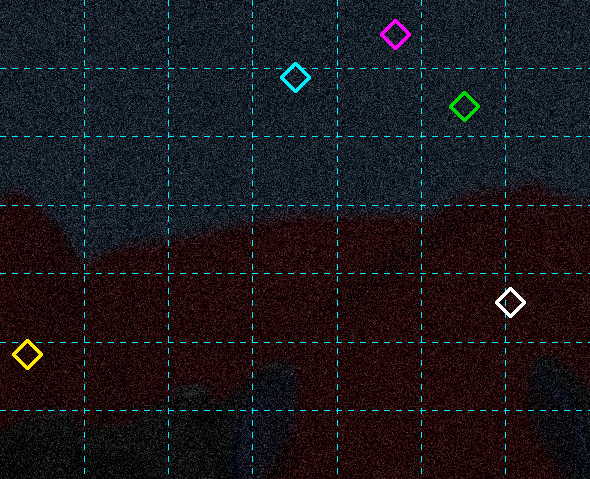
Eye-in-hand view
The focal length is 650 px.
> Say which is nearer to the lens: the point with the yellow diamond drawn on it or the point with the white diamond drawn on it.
point with the yellow diamond drawn on it
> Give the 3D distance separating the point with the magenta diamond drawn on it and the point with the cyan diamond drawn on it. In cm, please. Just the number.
14.1
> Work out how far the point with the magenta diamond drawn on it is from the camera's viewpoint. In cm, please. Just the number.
51.7
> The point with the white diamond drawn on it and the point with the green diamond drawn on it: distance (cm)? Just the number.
20.4
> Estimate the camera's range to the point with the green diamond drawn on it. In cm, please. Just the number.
42.0
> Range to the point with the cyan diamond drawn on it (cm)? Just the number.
42.2
